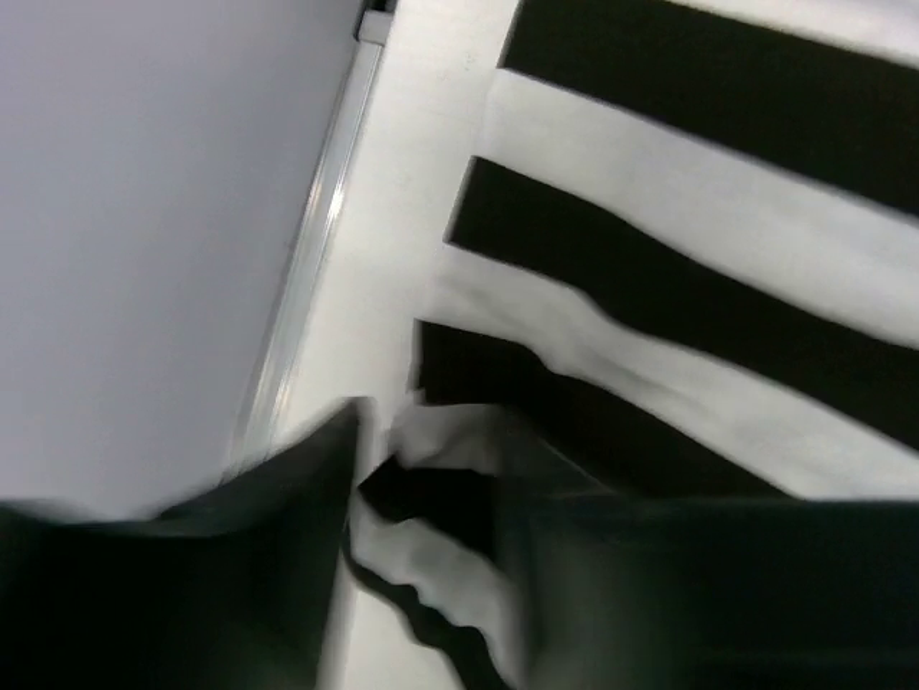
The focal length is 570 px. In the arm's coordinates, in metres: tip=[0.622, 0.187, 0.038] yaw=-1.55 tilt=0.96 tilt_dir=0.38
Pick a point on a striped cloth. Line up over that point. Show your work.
Striped cloth: at (678, 279)
Going straight down, the gripper lands at: (428, 413)
Gap right in the image ≈ 0.062 m
Gap up in the image ≈ 0.032 m
Image right, in the arm's axes = (cos(yaw), sin(yaw)) = (cos(-1.55), sin(-1.55)) = (0.021, -1.000)
Image up, in the arm's axes = (-sin(yaw), cos(yaw)) = (1.000, 0.021)
Move = gap right × image right + gap up × image up = 0.062 × (0.021, -1.000) + 0.032 × (1.000, 0.021) = (0.033, -0.061) m
Target = tip + move = (0.622, 0.187) + (0.033, -0.061) = (0.655, 0.126) m
Length of the move = √(0.033² + (-0.061)²) = 0.069 m
Lined up already (within 0.02 m)? 0.069 ≥ 0.02, so no
